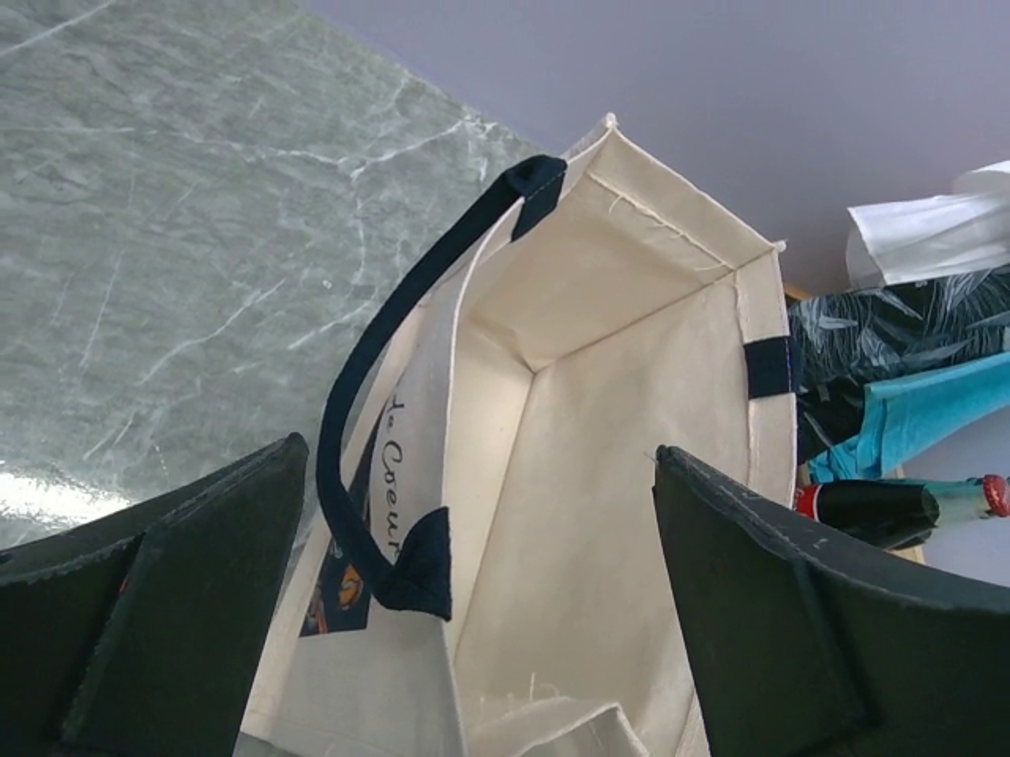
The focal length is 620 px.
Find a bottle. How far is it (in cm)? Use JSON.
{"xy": [892, 513], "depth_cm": 44.4}
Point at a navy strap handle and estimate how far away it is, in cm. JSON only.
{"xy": [412, 584], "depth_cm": 20.5}
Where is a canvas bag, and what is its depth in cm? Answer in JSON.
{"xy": [594, 319], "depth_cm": 47.7}
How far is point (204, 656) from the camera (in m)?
0.101
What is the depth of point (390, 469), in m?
0.254
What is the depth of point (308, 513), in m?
0.434
